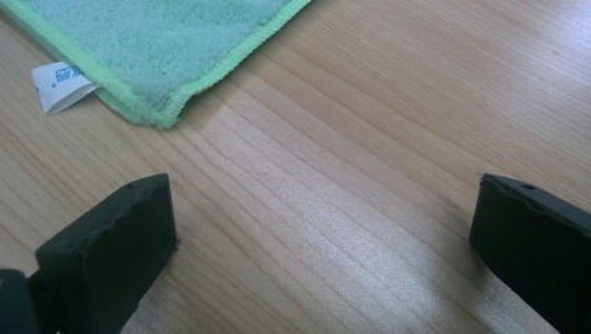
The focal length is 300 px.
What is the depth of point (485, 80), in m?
0.125
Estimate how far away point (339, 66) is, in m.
0.128
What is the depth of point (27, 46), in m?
0.133
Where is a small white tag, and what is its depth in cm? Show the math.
Position in the image: (62, 84)
Endpoints: (38, 93), (84, 75)
Apparent size = sqrt((84 - 38)^2 + (93 - 75)^2) = 49 px
Real size ≈ 1.9 cm
Depth = focal length * real size / apparent size = 300 * 1.9 / 49 = 11.6 cm
